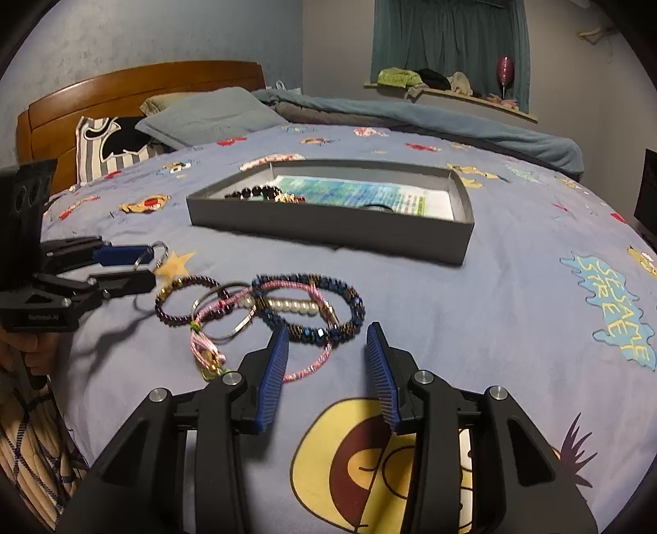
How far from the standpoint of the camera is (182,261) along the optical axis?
0.675 ft

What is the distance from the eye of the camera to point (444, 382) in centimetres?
7.1

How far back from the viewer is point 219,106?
36.34 inches

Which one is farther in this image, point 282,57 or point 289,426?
point 282,57

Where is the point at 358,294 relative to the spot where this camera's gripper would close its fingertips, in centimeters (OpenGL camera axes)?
(2.0, 2.1, -2.8)

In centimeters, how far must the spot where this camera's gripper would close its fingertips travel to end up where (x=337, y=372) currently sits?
1.9

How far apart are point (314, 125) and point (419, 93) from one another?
138.2 centimetres

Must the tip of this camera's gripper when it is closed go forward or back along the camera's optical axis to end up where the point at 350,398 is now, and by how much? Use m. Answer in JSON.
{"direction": "back", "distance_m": 0.023}

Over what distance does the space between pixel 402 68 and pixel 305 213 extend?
2.761 meters

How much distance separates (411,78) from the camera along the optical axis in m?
1.629

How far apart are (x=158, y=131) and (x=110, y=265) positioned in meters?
0.913

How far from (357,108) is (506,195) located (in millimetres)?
1000

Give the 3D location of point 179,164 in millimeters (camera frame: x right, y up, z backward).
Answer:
(-403, 290, -570)

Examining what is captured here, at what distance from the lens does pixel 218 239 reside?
22.9 cm

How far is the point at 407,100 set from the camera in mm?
1811

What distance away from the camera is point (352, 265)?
18.1cm

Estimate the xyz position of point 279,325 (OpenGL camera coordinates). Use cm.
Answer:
(-2.2, -2.7, -11.7)

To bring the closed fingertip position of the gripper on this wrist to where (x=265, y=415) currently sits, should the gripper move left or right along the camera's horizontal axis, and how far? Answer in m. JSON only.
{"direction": "left", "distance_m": 0.019}

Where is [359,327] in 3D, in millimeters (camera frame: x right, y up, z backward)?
(18, -31, -132)

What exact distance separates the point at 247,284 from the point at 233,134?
0.928m

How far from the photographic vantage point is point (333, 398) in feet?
0.352

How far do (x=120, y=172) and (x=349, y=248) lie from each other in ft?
2.930

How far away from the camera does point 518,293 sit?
5.71 inches

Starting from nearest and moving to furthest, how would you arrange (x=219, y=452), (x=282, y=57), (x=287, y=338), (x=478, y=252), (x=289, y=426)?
(x=219, y=452), (x=289, y=426), (x=287, y=338), (x=478, y=252), (x=282, y=57)

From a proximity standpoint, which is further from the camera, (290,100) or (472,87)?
(472,87)

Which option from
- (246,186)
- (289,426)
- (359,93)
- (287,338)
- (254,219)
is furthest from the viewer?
(359,93)

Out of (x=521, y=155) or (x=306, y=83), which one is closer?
(x=521, y=155)
